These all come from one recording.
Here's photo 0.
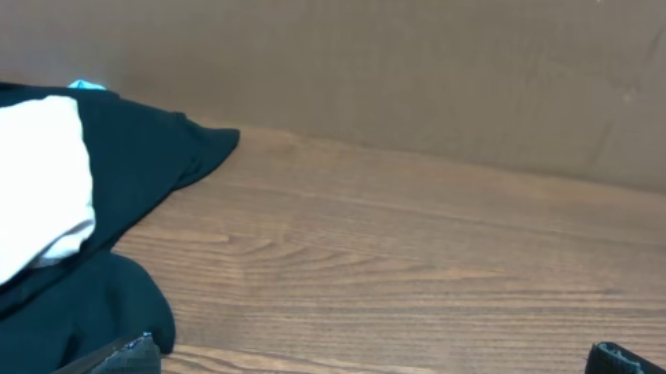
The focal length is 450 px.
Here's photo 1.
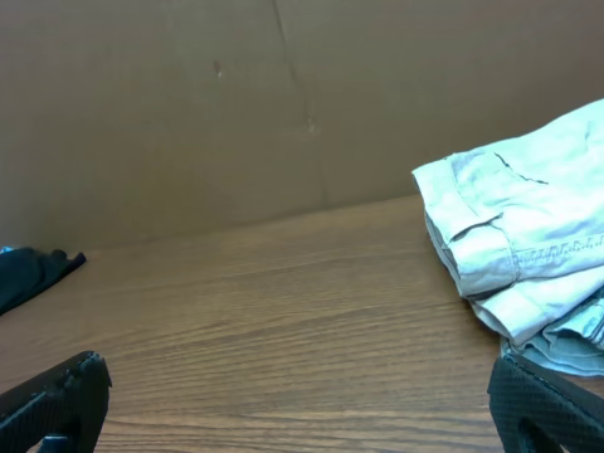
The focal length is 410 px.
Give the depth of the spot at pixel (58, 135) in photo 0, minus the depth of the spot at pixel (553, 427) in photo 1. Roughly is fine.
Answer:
367 mm.
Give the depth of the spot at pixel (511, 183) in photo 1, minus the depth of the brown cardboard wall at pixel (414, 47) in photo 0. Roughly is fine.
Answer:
-190 mm.
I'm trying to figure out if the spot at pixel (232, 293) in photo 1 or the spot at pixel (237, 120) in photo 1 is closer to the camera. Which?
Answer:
The spot at pixel (232, 293) in photo 1.
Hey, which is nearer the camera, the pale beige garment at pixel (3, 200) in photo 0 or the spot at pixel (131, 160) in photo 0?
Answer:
The pale beige garment at pixel (3, 200) in photo 0.
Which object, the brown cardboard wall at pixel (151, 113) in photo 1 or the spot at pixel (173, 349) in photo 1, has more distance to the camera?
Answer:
The brown cardboard wall at pixel (151, 113) in photo 1.
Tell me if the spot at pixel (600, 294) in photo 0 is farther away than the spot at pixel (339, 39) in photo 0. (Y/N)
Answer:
N.
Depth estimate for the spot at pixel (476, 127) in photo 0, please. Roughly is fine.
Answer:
602 mm.
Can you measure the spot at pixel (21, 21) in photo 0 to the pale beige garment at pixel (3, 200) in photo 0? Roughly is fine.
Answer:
342 mm.
